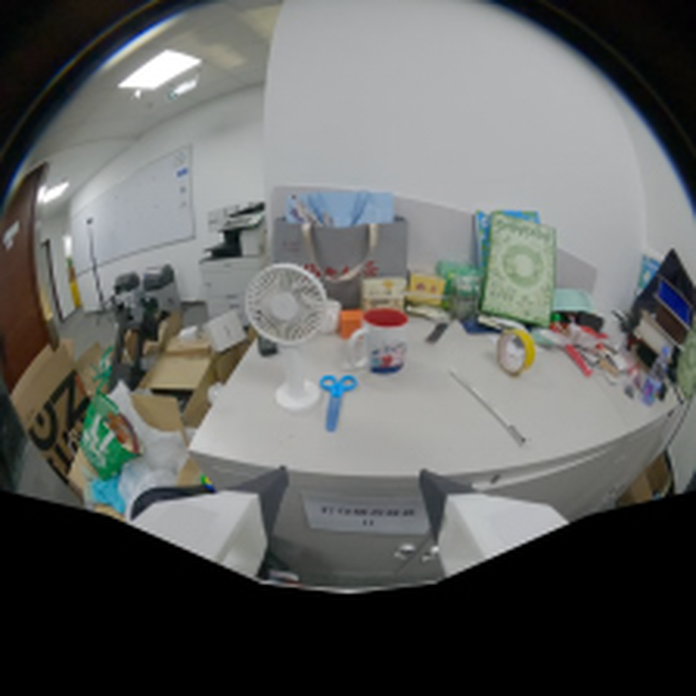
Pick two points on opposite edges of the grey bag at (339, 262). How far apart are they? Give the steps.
Physical size ≈ 33.4 cm
Edges: (274, 262), (405, 262)
Apparent size = 405 - 274 = 131 px
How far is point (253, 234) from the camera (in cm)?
176.4
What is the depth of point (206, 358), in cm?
152.8
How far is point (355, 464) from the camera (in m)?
0.32
